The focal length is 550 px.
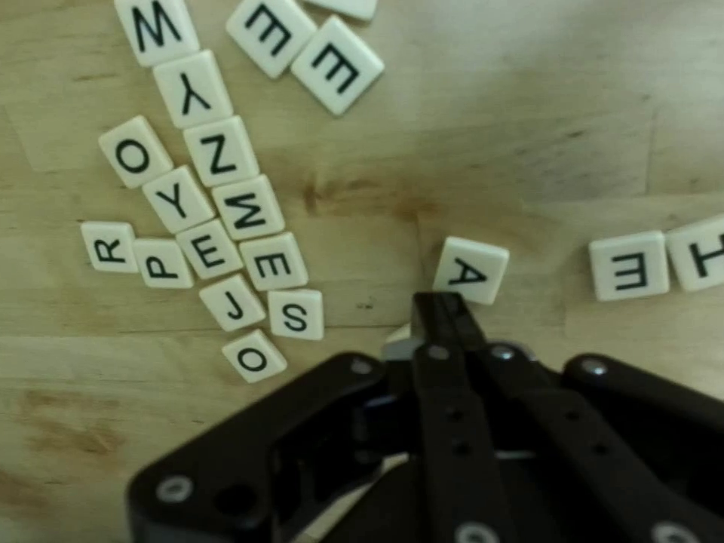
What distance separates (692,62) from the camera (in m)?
0.133

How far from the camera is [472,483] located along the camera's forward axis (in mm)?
79

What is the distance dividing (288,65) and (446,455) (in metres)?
0.110

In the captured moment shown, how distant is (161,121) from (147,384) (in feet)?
0.382

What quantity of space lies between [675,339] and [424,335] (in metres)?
0.082

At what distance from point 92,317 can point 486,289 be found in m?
0.152

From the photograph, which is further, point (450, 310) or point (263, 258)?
point (263, 258)

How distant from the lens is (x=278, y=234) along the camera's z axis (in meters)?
0.177

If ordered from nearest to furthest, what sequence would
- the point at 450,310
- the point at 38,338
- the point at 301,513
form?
the point at 301,513, the point at 450,310, the point at 38,338

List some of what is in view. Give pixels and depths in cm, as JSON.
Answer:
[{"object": "block", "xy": [472, 270], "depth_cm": 17.1}]

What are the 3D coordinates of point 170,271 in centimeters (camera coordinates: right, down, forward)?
(-6.7, 0.0, 19.1)

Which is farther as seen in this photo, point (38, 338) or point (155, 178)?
point (38, 338)

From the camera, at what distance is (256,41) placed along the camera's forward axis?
0.477 feet

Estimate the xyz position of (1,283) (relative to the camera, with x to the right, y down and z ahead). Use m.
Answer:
(-0.146, 0.005, 0.217)

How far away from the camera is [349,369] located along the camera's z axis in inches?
4.62

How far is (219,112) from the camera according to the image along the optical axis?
6.20 inches

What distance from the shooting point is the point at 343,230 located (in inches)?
6.84

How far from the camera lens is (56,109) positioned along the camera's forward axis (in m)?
0.172
